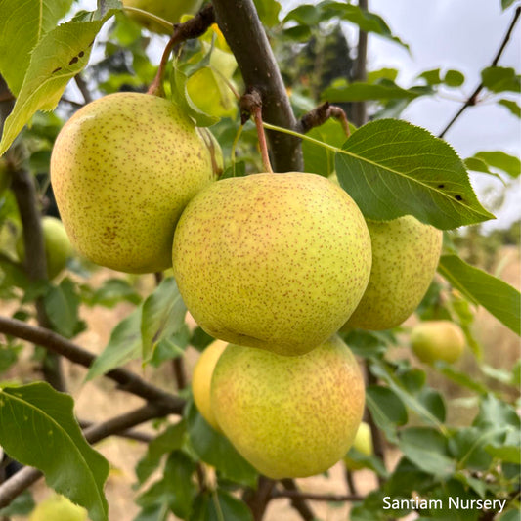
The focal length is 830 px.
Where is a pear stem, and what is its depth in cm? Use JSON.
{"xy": [180, 37], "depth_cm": 36.4}
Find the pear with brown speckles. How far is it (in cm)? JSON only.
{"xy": [273, 260], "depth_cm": 31.4}
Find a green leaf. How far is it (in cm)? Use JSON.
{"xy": [407, 176], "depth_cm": 35.6}
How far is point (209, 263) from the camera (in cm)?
32.1
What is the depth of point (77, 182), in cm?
33.6
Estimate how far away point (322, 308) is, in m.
0.322
